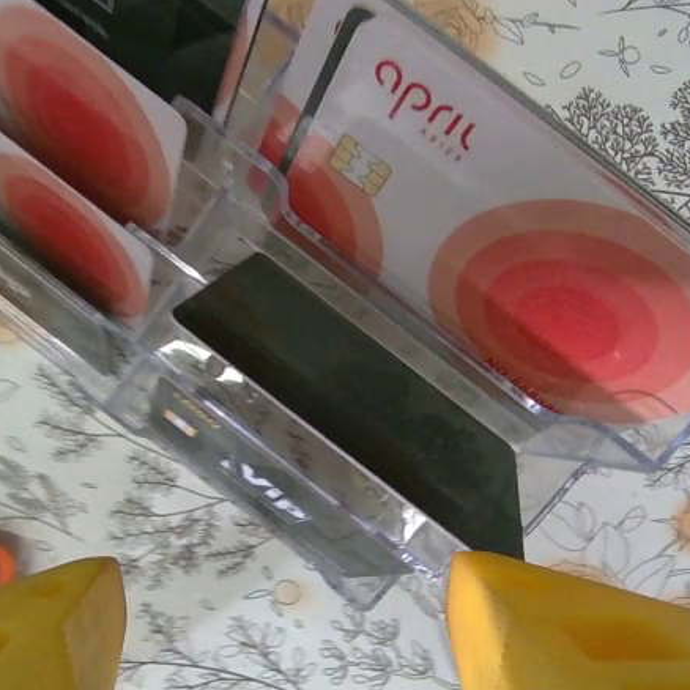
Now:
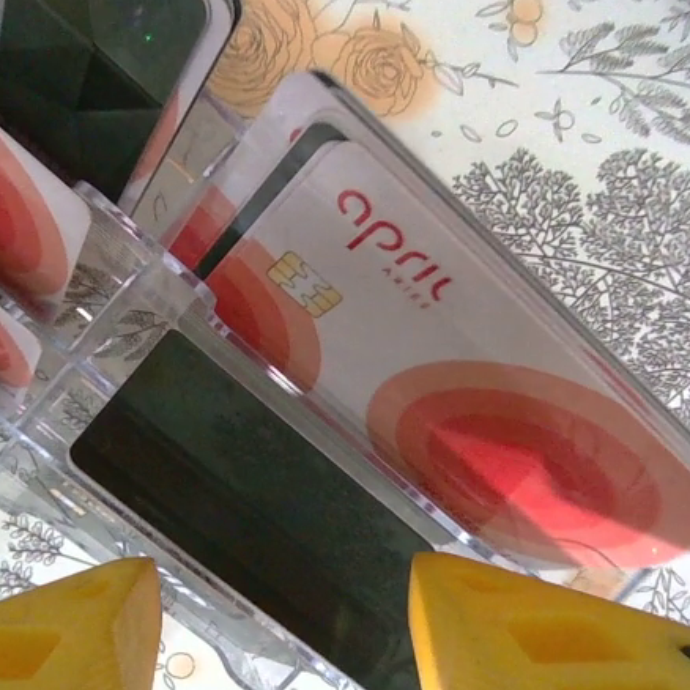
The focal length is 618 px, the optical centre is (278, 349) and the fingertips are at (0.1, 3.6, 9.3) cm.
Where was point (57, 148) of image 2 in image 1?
[159, 86]
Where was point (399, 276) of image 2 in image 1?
[433, 134]
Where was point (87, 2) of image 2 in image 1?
out of view
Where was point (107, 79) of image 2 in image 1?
[193, 15]
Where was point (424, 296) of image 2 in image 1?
[456, 149]
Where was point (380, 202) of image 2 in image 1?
[407, 65]
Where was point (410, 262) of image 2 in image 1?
[439, 117]
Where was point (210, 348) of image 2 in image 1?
[290, 257]
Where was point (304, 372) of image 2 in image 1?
[371, 259]
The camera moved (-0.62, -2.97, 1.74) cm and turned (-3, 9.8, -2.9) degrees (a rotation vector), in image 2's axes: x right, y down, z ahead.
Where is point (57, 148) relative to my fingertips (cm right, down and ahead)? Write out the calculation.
Match in image 1: (159, 86)
Lens distortion: small
Corrected for the turn = (159, 86) rotated by (3, -9.8, 2.9) degrees = (56, 24)
Disparity in y = 24 − 148 = -124 px
Pixels from centre = 24 − 349 = -325 px
Depth = (focal length × move down − pixels from centre × move ahead) ÷ disparity = (618 × (-2.97) − (-325) × 1.74) ÷ (-124) = (-1835.46 − (-565.5)) ÷ (-124) = -1269.96 ÷ (-124) = 10.2 cm
Right of the camera = (x − centre x) × depth ÷ focal length = (57 − 278) × 10.2 ÷ 618 = -3.6 cm
Down from the camera = (y − centre y) × depth ÷ focal length = (148 − 349) × 10.2 ÷ 618 = -3.3 cm
From the fingertips = (right, down, depth) − fingertips = (-3.6, -3.3, 10.2) − (0.1, 3.6, 9.3) = (-3.7, -6.9, 0.9) cm
Between the fingers? no
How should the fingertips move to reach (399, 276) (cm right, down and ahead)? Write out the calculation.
Match in image 1: (433, 134)
Lens distortion: small
Corrected for the turn = (433, 134) rotated by (3, -9.8, 2.9) degrees = (337, 109)
Disparity in y = 109 − 276 = -167 px
Pixels from centre = 109 − 349 = -240 px
Depth = (focal length × move down − pixels from centre × move ahead) ÷ disparity = (618 × (-2.97) − (-240) × 1.74) ÷ (-167) = (-1835.46 − (-417.6)) ÷ (-167) = -1417.86 ÷ (-167) = 8.5 cm
Right of the camera = (x − centre x) × depth ÷ focal length = (399 − 278) × 8.5 ÷ 618 = 1.7 cm
Down from the camera = (y − centre y) × depth ÷ focal length = (276 − 349) × 8.5 ÷ 618 = -1.0 cm
From the fingertips = (right, down, depth) − fingertips = (1.7, -1.0, 8.5) − (0.1, 3.6, 9.3) = (1.6, -4.6, -0.8) cm
Between the fingers? no
